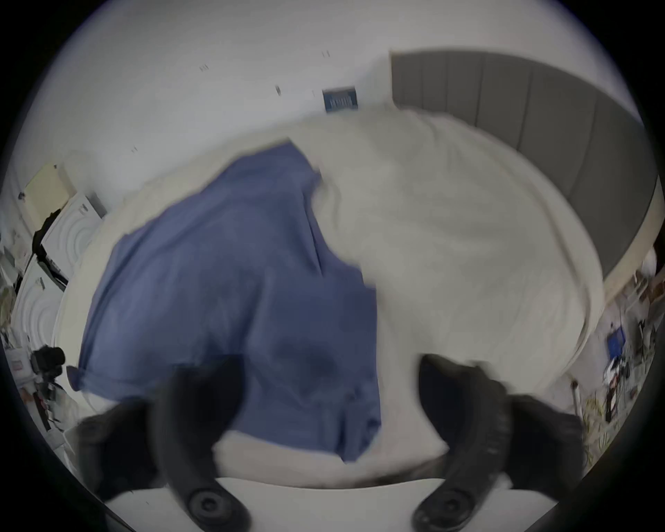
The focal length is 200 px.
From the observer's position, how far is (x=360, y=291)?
20.0cm

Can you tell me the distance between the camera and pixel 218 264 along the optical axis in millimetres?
247

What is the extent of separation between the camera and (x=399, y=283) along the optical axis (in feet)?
0.649

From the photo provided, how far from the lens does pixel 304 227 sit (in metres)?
0.255

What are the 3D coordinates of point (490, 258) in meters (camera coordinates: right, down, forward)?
(0.198, -0.010, 0.194)

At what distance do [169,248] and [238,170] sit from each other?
22.1 cm

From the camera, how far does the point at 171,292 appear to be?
228 millimetres

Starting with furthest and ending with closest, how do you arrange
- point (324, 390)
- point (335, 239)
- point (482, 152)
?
point (482, 152)
point (335, 239)
point (324, 390)

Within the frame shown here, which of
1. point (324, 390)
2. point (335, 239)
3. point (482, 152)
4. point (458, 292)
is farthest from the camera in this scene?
point (482, 152)

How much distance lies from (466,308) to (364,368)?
0.121 m

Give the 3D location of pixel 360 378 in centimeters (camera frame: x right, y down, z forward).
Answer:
(2.4, 9.6, 15.1)

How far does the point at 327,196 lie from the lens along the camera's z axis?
29.3cm

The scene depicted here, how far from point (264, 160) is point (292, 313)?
1.106 feet

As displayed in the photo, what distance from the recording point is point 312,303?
0.199 m

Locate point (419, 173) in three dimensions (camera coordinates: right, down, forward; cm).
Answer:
(15.4, -16.4, 30.0)

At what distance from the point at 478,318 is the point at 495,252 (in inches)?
3.94

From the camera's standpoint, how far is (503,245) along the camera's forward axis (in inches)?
7.87

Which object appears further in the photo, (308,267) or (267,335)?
(308,267)

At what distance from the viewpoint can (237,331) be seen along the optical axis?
190 millimetres

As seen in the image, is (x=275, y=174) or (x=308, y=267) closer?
(x=308, y=267)

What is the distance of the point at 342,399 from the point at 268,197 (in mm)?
303

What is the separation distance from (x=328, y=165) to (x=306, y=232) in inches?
7.39

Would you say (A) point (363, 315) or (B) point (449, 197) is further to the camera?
(B) point (449, 197)
